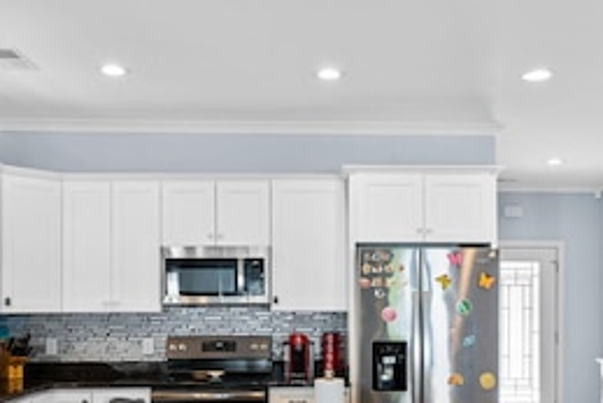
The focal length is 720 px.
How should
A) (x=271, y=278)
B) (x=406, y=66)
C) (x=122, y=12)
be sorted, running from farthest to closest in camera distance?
(x=271, y=278) > (x=406, y=66) > (x=122, y=12)

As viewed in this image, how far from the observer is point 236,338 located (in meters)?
5.13

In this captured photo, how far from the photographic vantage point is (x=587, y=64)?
4.08m

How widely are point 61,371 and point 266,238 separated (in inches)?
68.1

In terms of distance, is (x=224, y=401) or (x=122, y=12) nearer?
(x=122, y=12)

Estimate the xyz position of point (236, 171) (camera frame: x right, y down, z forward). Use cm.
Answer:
(-46, -20, 534)

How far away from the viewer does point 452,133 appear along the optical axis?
5.35 meters

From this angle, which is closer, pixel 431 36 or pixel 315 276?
pixel 431 36

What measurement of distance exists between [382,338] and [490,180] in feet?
4.36

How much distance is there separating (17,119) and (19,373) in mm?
1826

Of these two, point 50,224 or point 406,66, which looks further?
point 50,224

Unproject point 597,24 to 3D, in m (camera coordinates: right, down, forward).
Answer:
(1.42, -0.83, 3.54)

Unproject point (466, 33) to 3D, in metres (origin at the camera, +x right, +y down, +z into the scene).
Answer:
(0.82, -0.81, 3.68)

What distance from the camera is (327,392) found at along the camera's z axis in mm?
2358

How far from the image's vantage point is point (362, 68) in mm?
4207

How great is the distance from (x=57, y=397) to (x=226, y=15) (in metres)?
2.59

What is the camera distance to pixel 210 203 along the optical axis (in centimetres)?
510

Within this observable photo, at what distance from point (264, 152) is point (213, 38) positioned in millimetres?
1654

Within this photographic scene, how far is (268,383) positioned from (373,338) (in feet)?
2.47

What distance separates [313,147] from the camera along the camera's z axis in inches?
212

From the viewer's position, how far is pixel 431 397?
4.67m

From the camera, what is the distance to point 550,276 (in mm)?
7782

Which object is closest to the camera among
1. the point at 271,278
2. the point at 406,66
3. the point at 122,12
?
the point at 122,12
